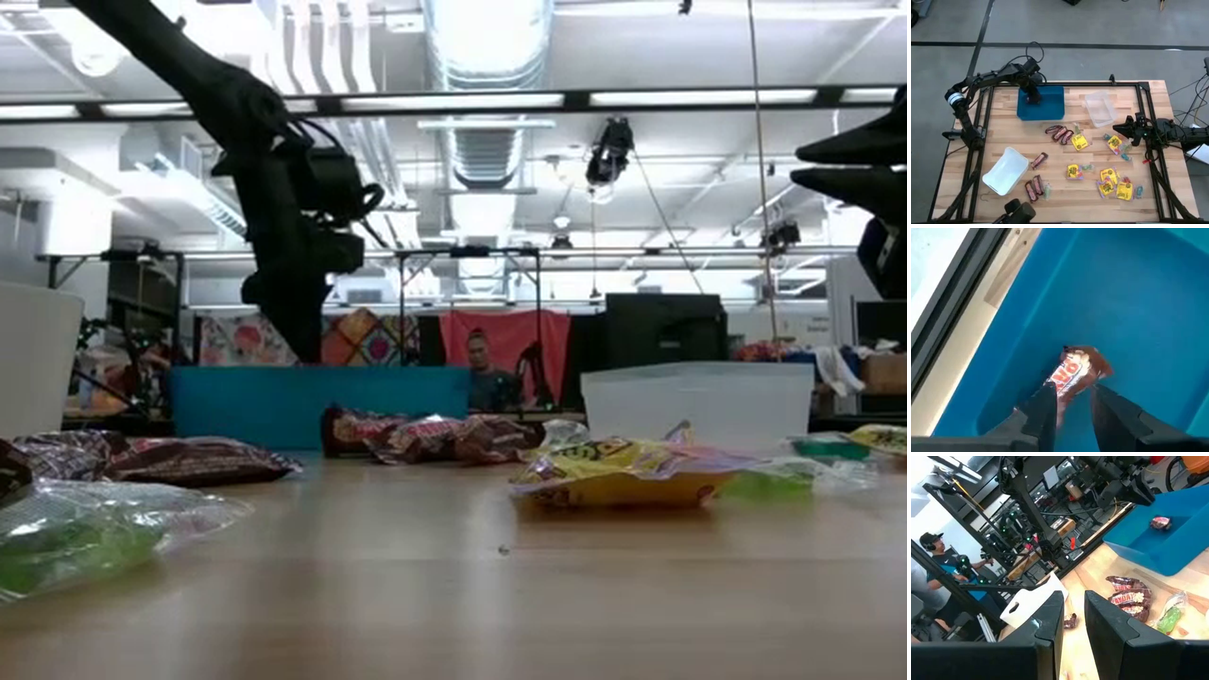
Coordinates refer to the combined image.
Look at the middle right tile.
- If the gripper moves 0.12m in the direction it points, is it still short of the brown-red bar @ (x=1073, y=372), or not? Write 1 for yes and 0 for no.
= 0
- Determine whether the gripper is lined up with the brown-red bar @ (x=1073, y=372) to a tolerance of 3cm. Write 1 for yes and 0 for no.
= 1
